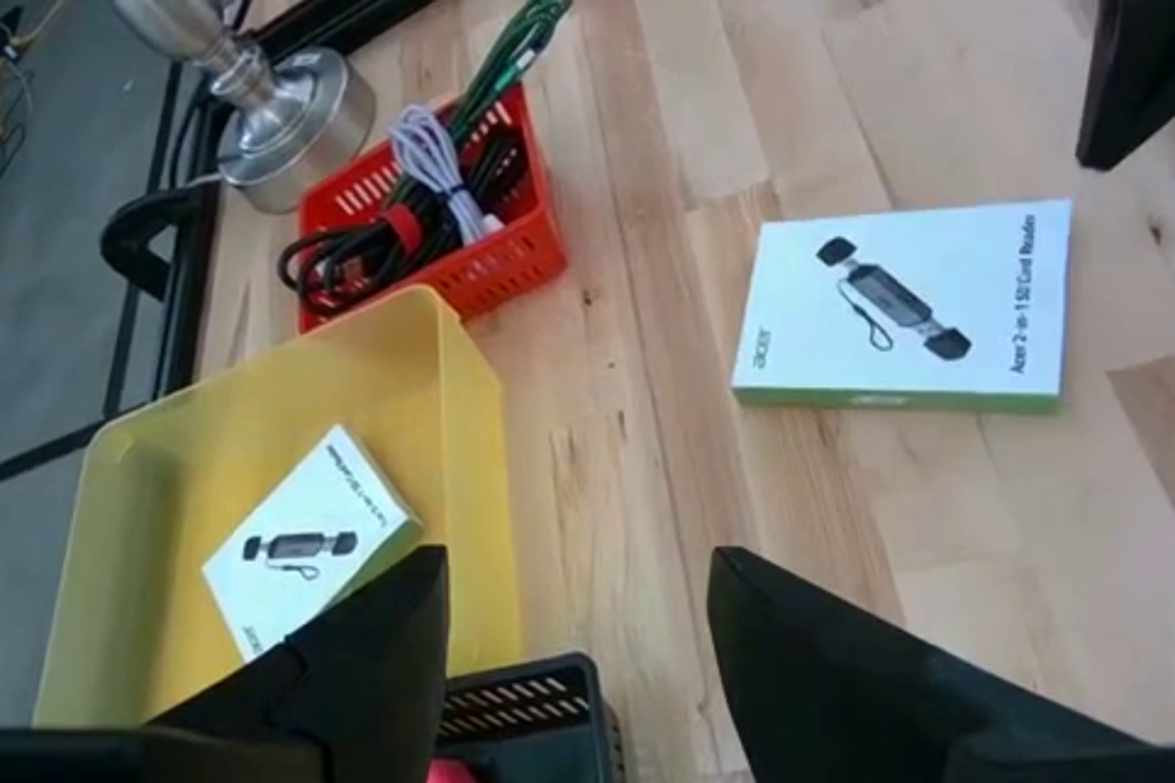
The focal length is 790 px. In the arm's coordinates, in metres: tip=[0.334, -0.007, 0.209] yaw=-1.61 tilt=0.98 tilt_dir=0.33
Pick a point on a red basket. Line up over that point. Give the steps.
Red basket: at (488, 271)
Spot straight below the gripper: (837, 781)
Error right in the image: about -0.115 m
Error up in the image: about 0.245 m
Image right, in the arm's axes = (cos(yaw), sin(yaw)) = (cos(-1.61), sin(-1.61)) = (-0.039, -0.999)
Image up, in the arm's axes = (-sin(yaw), cos(yaw)) = (0.999, -0.039)
Move = error right * image right + error up * image up = -0.115 * (-0.039, -0.999) + 0.245 * (0.999, -0.039) = (0.249, 0.105) m
New position = tip + move = (0.334, -0.007) + (0.249, 0.105) = (0.583, 0.098) m
Distance to move = sqrt(0.249^2 + 0.105^2) = 0.270 m
Lined up before the move (within 0.02 m)? 0.270 >= 0.02, so no
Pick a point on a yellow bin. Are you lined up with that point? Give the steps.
Yellow bin: at (386, 374)
Spot straight below the gripper: (837, 781)
Error right in the image: about -0.193 m
Error up in the image: about 0.222 m
Image right, in the arm's axes = (cos(yaw), sin(yaw)) = (cos(-1.61), sin(-1.61)) = (-0.039, -0.999)
Image up, in the arm's axes = (-sin(yaw), cos(yaw)) = (0.999, -0.039)
Move = error right * image right + error up * image up = -0.193 * (-0.039, -0.999) + 0.222 * (0.999, -0.039) = (0.229, 0.184) m
New position = tip + move = (0.334, -0.007) + (0.229, 0.184) = (0.563, 0.177) m
Distance to move = sqrt(0.229^2 + 0.184^2) = 0.294 m
Lined up (within 0.02 m)? 0.294 >= 0.02, so no
